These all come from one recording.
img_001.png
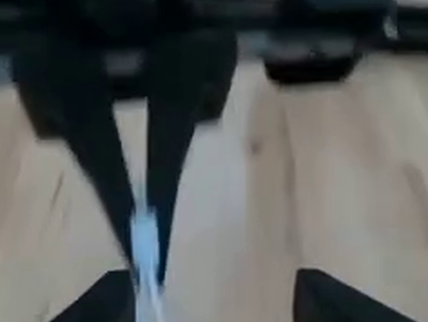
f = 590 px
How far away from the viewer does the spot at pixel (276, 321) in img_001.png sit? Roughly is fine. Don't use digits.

Thirty-eight centimetres

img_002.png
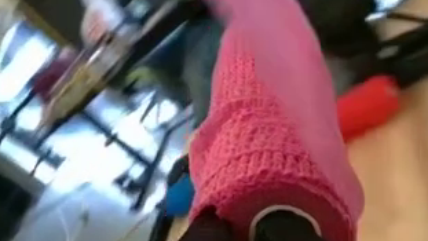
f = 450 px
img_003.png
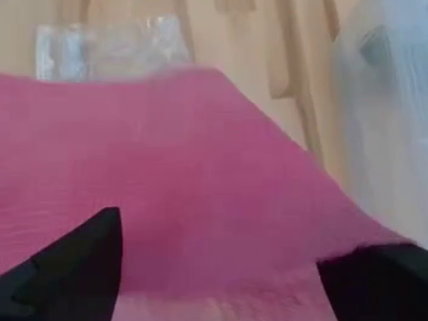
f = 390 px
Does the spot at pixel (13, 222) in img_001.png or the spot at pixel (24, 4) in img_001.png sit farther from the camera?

The spot at pixel (13, 222) in img_001.png

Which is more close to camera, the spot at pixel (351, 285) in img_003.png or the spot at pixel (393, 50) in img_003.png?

The spot at pixel (351, 285) in img_003.png

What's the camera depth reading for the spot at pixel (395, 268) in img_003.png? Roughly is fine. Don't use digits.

Seven centimetres

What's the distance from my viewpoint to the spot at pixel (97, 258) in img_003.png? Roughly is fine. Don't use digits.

Eight centimetres

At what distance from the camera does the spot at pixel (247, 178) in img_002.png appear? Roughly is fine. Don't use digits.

Ten centimetres

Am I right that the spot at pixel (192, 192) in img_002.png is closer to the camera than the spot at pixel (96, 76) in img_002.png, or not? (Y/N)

Y

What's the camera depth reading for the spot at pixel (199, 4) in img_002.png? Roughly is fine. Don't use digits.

One hundred ninety-nine centimetres

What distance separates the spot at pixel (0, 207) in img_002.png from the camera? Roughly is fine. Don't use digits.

Four hundred sixteen centimetres

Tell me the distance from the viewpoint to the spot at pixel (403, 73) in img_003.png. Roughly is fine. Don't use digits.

Twenty-seven centimetres

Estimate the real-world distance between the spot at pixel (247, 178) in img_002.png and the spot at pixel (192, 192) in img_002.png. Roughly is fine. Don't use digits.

Fifty-eight centimetres

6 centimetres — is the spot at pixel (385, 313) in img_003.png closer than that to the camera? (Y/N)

N

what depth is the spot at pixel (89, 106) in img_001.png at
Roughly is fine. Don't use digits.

Nineteen centimetres

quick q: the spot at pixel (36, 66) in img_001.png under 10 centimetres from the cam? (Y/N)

N

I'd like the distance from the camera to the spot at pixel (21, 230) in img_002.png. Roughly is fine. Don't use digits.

Four hundred seventeen centimetres

